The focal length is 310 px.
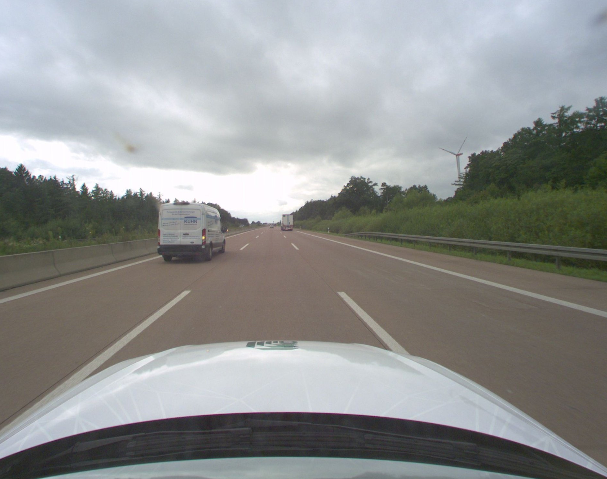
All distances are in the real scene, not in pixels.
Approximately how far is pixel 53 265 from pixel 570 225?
20.1m

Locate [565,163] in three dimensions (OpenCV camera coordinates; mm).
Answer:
(56474, -16816, 75122)

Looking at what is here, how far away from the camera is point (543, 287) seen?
8.01 m

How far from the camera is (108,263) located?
11.6 meters

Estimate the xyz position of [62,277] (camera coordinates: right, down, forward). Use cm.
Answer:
(-731, 115, 874)

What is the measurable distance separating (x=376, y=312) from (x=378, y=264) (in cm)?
661

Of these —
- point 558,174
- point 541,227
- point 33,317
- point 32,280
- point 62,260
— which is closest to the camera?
point 33,317

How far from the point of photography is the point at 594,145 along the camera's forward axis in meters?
79.5

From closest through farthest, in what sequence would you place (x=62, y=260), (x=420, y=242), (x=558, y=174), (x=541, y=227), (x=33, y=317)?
(x=33, y=317) → (x=62, y=260) → (x=541, y=227) → (x=420, y=242) → (x=558, y=174)

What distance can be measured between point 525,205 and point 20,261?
890 inches

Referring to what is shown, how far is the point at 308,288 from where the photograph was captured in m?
7.65

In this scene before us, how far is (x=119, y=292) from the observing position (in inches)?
269

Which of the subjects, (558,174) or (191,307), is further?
(558,174)

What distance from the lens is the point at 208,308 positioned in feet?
18.7

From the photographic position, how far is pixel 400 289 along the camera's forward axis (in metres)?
7.62

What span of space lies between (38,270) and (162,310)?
18.1 feet

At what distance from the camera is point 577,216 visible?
1420 cm

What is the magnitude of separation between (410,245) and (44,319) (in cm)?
2180

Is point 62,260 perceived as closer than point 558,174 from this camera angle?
Yes

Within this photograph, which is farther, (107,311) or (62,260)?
(62,260)

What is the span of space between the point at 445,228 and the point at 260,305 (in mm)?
20328

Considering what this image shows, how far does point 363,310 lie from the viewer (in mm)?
5786

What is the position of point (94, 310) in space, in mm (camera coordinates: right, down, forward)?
(-3836, 1289, 5393)
